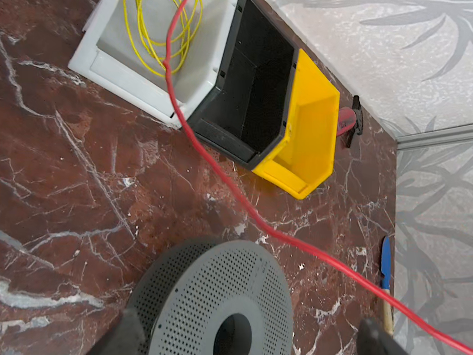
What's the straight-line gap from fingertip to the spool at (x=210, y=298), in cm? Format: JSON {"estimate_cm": 22.9}
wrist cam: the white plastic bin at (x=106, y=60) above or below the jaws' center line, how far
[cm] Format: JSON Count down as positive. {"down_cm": -4.0}
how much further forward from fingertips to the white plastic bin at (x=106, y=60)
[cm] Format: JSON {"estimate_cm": 23.2}
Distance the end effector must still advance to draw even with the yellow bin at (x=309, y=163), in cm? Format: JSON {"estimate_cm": 38.6}
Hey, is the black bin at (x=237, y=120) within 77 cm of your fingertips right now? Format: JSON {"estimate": true}
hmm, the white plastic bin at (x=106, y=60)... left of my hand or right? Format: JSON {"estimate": "left"}
